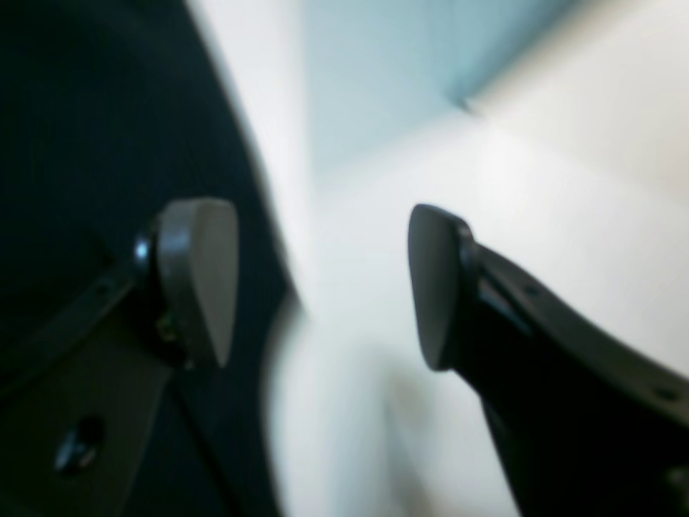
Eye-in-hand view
From where the camera stands, is the surface at [657, 327] or the surface at [522, 319] closer?
=> the surface at [522, 319]
Give me the range from the camera to the surface at [263, 167]. Report lengths in centimetres.
=> around 22.8 centimeters
Along the camera's viewing axis, how much farther is the surface at [525, 202] than the surface at [261, 140] (centimetres)?
=> around 8.8 centimeters
